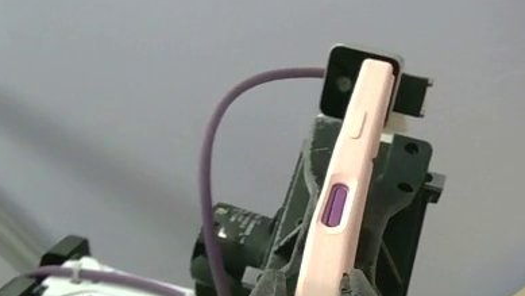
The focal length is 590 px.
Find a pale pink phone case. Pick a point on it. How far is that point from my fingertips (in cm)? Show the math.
Where the fingertips would meet: at (313, 281), depth ≈ 15.0 cm
Pale pink phone case: at (335, 231), depth ≈ 16.0 cm
Ahead = object depth − fingertip depth = 16.0 − 15.0 = 1.0 cm
Right of the fingertips ≈ 0.6 cm
Down from the fingertips ≈ -1.2 cm
Total distance = √(ahead² + right² + down²) = √(1.0² + 0.6² + (-1.2)²) = 1.7 cm
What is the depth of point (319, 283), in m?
0.15
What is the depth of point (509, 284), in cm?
71.2
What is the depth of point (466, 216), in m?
0.69
